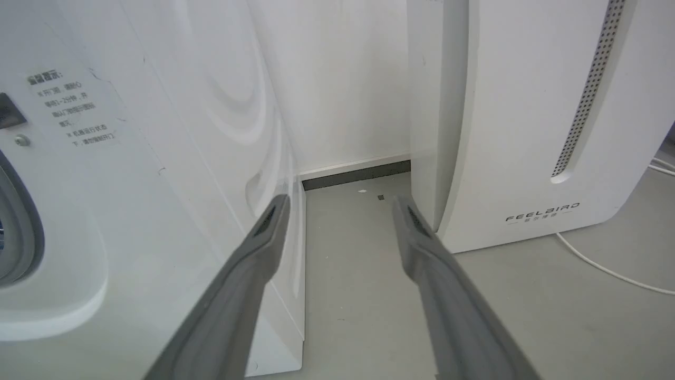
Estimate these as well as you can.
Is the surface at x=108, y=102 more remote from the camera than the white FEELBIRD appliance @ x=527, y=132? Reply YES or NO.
NO.
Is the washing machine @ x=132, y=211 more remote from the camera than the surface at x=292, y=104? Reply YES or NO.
NO.
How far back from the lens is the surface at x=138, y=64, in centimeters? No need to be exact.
Approximately 17 centimeters.
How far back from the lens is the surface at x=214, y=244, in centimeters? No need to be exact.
It's roughly 23 centimeters from the lens.
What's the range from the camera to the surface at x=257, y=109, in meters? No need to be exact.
Somewhere near 0.46 meters.
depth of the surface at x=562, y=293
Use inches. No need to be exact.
Approximately 18 inches.
